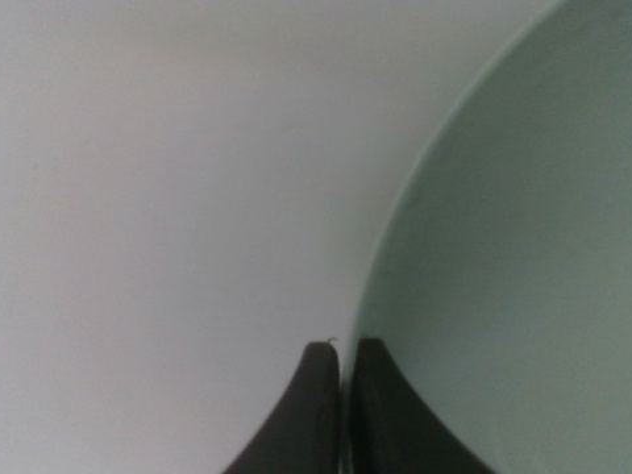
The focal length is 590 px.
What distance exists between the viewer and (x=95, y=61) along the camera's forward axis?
0.455ft

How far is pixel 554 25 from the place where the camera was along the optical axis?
0.134m

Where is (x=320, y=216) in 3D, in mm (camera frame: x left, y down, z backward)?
(-1, -5, -151)

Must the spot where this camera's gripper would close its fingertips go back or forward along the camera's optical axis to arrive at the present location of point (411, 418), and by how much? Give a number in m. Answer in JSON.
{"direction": "back", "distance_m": 0.033}

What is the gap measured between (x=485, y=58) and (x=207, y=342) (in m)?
0.102

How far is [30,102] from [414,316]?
101mm

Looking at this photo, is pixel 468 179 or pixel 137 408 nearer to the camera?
pixel 468 179

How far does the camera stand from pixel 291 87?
0.145 meters

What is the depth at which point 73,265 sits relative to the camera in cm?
14.8

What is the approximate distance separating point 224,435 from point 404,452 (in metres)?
0.096

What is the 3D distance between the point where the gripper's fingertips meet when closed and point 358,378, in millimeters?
19

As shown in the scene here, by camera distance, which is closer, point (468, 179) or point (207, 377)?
point (468, 179)

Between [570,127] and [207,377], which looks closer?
[570,127]

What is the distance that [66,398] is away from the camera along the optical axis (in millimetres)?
154

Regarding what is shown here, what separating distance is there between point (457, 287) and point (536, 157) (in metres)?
0.035

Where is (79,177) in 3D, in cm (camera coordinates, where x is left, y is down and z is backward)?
(5.6, -1.4, -14.4)

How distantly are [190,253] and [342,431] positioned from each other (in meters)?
0.065

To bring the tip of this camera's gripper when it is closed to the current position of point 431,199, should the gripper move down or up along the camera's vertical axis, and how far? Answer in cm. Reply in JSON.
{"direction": "up", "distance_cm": 3.8}

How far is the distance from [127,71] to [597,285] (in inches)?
4.81

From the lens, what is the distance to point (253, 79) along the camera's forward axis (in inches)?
5.70

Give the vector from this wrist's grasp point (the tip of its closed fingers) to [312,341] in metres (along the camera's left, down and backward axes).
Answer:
(0.007, -0.001, -0.040)

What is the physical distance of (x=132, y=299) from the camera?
0.151 meters

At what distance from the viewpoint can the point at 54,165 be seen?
0.468ft

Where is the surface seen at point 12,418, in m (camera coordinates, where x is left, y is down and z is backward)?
(0.077, 0.046, -0.153)

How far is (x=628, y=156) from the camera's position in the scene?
0.139m
